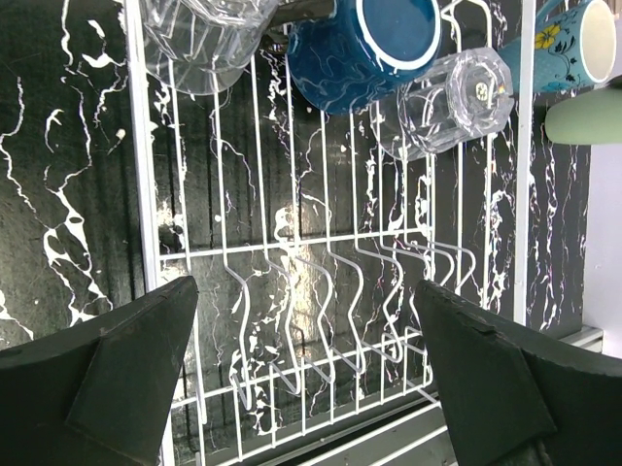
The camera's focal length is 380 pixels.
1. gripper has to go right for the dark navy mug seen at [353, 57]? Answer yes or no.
Yes.
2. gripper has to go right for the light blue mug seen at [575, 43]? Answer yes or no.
Yes.
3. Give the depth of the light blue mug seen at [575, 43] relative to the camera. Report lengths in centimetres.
37.2
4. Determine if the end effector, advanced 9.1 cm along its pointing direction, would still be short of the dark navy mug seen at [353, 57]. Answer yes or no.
Yes.
